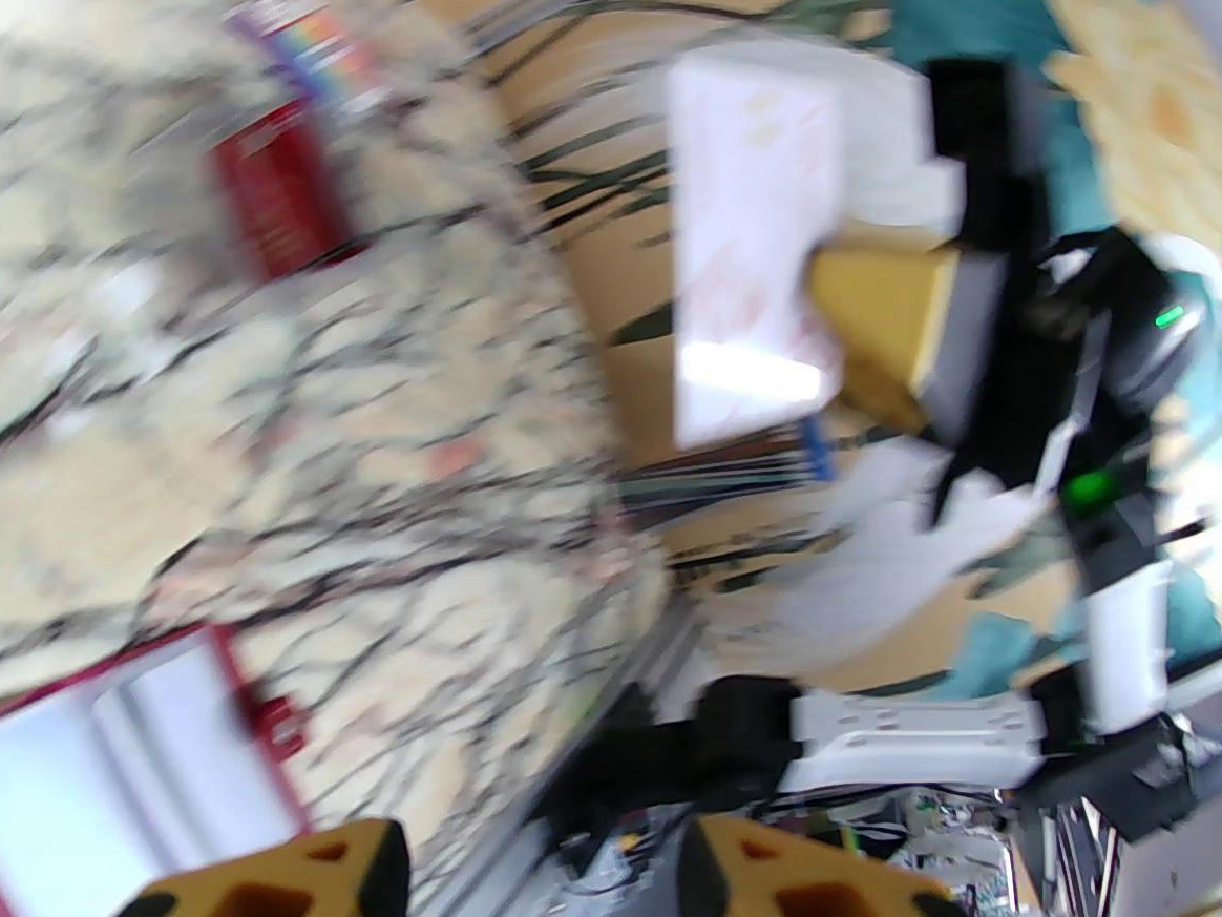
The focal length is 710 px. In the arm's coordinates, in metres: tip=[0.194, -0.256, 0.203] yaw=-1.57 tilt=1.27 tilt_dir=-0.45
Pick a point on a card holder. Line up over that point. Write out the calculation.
Card holder: pixel (0, 815)
Where the gripper would land: (67, 804)
Offset right in the image ≈ -0.026 m
Offset up in the image ≈ -0.012 m
Image right, in the arm's axes = (cos(yaw), sin(yaw)) = (cos(-1.57), sin(-1.57)) = (0.001, -1.000)
Image up, in the arm's axes = (-sin(yaw), cos(yaw)) = (1.000, 0.001)
Move = offset right × image right + offset up × image up = -0.026 × (0.001, -1.000) + (-0.012) × (1.000, 0.001) = (-0.012, 0.026) m
Target = tip + move = (0.194, -0.256) + (-0.012, 0.026) = (0.182, -0.230) m
Length of the move = √((-0.012)² + 0.026²) = 0.029 m
Lined up before the move (within 0.02 m)? 0.029 ≥ 0.02, so no
